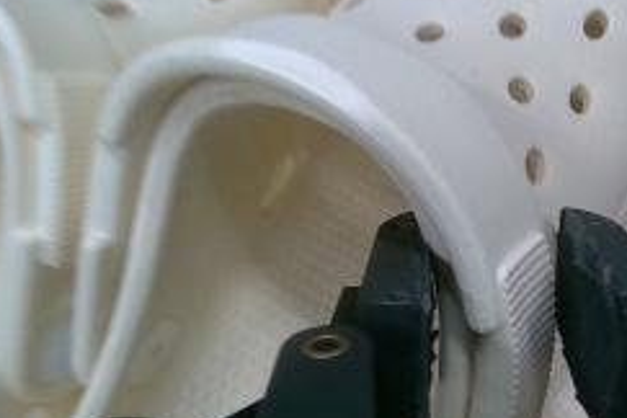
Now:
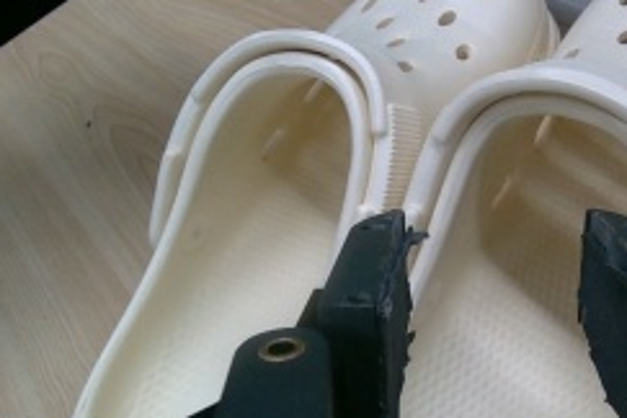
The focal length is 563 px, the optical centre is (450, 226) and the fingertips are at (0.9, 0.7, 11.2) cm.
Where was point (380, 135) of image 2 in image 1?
[35, 124]
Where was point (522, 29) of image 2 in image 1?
out of view
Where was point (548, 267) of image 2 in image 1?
[339, 277]
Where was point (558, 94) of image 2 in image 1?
[259, 82]
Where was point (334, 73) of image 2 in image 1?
out of view
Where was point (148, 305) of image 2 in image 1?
out of view
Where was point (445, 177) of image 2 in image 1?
[138, 188]
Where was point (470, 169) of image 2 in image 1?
[176, 175]
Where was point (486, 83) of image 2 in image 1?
[153, 62]
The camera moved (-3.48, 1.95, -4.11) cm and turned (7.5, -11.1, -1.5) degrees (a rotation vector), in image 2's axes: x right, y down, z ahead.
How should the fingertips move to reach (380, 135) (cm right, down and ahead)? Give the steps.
Same point in image 1: (35, 124)
Lens distortion: small
Corrected for the turn = (35, 124) rotated by (-7.5, 11.1, 1.5) degrees = (190, 198)
Parallax in x = 190 - 380 = -190 px
Pixels from centre = 190 - 450 = -260 px
Depth = (focal length * move right - pixels from centre * move ahead) / parallax = (563 * (-3.48) - (-260) * (-4.11)) / (-190) = (-1959.24 - 1068.6) / (-190) = -3027.84 / (-190) = 15.9 cm
Right of the camera = (x - centre x) * depth / focal length = (380 - 450) * 15.9 / 563 = -2.0 cm
Down from the camera = (y - centre y) * depth / focal length = (135 - 226) * 15.9 / 563 = -2.6 cm
From the fingertips = (right, down, depth) - fingertips = (-2.0, -2.6, 15.9) - (0.9, 0.7, 11.2) = (-2.9, -3.3, 4.7) cm
Between the fingers? no
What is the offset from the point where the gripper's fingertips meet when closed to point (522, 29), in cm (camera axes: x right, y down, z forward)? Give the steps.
Same point in image 1: out of view, so can't triangulate
Estimated depth ≈ 21.8 cm
Right of the camera = (x - centre x) * depth / focal length = (522 - 450) * 21.8 / 563 = 2.8 cm
Down from the camera = (y - centre y) * depth / focal length = (29 - 226) * 21.8 / 563 = -7.6 cm
From the fingertips = (right, down, depth) - fingertips = (2.8, -7.6, 21.8) - (0.9, 0.7, 11.2) = (1.9, -8.3, 10.6) cm
Between the fingers? no
